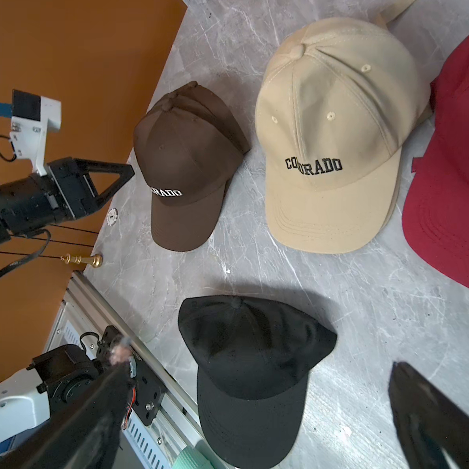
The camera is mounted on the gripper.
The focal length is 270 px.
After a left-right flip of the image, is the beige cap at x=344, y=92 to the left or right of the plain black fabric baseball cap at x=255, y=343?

left

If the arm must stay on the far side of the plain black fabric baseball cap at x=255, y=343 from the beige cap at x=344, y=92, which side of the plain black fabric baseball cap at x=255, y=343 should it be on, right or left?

left

